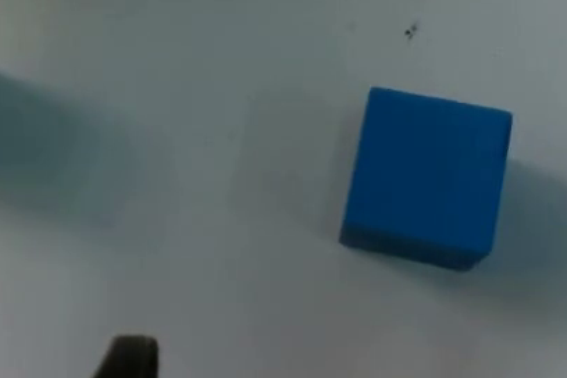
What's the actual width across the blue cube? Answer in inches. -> ~1.9 inches
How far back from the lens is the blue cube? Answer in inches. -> ~11.3 inches
